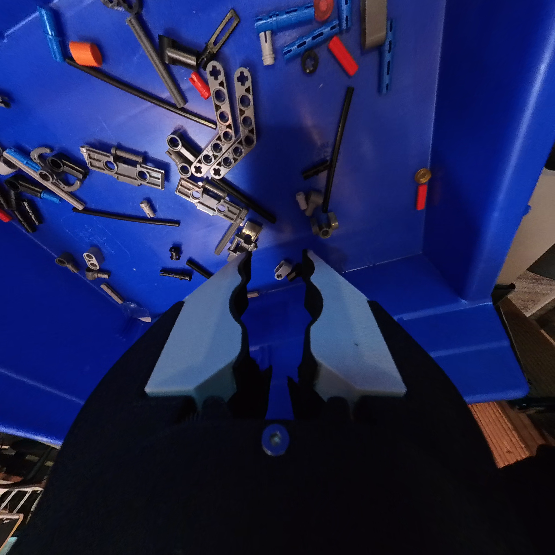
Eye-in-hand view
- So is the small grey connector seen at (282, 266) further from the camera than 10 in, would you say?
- No.
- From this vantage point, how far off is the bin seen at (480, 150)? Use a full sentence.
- From where the picture was taken, the bin seen at (480, 150) is about 100 mm away.
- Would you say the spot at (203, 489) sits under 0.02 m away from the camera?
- No.
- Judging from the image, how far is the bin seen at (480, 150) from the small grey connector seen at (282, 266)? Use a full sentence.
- The direct distance between the bin seen at (480, 150) and the small grey connector seen at (282, 266) works out to 123 mm.
